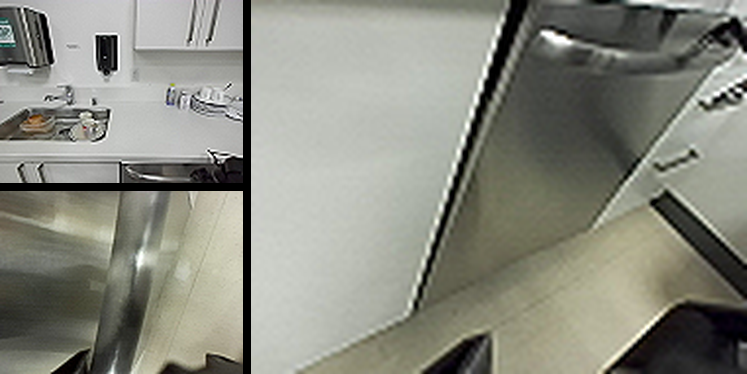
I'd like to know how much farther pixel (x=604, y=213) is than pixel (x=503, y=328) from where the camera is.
That's about 194 millimetres.
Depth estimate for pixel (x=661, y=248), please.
Depth: 1443 millimetres.
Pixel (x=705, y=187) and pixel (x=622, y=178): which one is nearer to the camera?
Pixel (x=622, y=178) is in front.
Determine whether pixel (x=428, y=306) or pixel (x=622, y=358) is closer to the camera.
The closer one is pixel (x=622, y=358).
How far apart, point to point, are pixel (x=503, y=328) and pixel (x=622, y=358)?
Close to 649 millimetres.
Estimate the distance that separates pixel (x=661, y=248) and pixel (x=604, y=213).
About 360 millimetres, straight-line.
